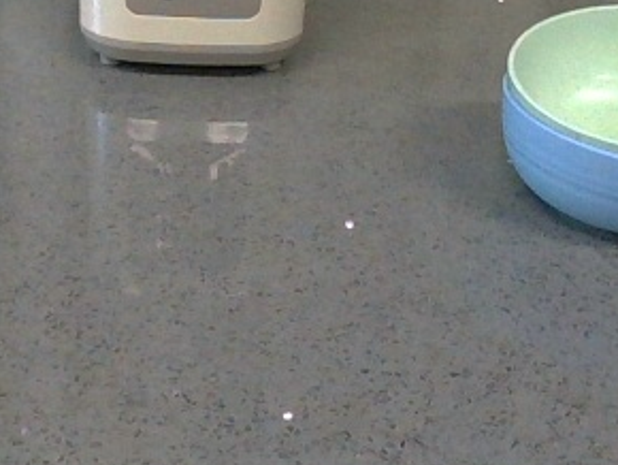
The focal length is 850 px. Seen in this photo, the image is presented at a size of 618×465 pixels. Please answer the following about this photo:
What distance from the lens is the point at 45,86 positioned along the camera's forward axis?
537 mm

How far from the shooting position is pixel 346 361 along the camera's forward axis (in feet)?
1.102

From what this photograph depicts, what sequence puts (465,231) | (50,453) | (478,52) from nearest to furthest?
(50,453) < (465,231) < (478,52)

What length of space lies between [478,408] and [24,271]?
196mm

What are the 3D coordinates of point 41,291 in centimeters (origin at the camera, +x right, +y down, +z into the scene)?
(-11.4, 2.5, 35.3)

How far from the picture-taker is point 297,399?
314mm

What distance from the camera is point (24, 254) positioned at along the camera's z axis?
37.3cm

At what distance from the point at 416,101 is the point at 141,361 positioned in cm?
30.7

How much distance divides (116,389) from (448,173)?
24.2 centimetres

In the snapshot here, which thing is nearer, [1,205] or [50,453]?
[50,453]

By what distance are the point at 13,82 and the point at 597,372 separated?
38.8 cm

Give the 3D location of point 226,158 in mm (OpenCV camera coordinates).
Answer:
(-46, -41, 472)

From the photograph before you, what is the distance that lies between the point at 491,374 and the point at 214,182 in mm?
181

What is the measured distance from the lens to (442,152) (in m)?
0.502

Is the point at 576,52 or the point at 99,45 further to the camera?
the point at 99,45

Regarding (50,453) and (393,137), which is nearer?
(50,453)

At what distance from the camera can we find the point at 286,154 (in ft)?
1.585

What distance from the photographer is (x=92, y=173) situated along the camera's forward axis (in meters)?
0.443

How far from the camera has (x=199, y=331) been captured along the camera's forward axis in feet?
1.118

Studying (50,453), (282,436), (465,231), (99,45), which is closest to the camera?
(50,453)

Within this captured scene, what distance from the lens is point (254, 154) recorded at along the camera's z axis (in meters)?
0.480

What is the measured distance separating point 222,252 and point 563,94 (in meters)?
0.219

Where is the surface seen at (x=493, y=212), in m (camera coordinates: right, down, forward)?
(0.092, -0.010, 0.448)
